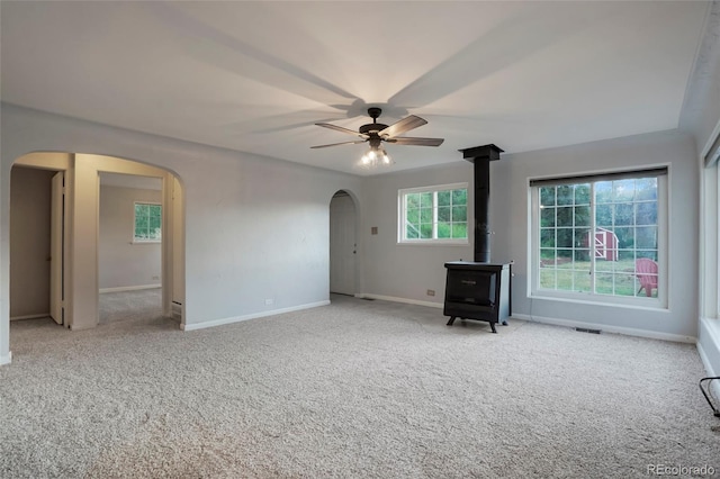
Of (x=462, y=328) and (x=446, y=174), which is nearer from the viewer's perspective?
(x=462, y=328)

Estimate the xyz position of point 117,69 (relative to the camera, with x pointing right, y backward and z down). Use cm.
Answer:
(-178, -261, -125)

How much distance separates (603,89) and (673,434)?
2569 mm

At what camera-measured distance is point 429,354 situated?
3588mm

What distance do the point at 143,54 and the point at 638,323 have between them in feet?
18.5

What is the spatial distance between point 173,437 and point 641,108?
4669mm

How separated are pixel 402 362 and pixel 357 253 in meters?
3.97

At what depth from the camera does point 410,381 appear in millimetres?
2900

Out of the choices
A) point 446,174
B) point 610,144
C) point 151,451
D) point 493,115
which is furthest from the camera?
point 446,174

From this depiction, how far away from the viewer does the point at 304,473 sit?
176cm

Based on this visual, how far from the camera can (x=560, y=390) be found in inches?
107

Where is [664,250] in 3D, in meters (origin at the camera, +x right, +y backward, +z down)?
(3.58, -4.18, 0.13)

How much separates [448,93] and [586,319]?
356 centimetres

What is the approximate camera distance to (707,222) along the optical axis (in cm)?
360

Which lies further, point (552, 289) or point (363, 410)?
point (552, 289)

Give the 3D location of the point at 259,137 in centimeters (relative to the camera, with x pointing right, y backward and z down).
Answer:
(-123, -436, -125)

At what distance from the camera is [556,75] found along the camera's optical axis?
8.89 feet

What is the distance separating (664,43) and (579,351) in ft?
9.23

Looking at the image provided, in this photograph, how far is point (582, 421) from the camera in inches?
89.6

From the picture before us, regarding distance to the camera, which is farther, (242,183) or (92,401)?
(242,183)

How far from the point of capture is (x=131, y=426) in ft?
7.20

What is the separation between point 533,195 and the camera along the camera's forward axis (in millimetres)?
5184

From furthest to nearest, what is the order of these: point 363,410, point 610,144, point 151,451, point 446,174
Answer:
1. point 446,174
2. point 610,144
3. point 363,410
4. point 151,451
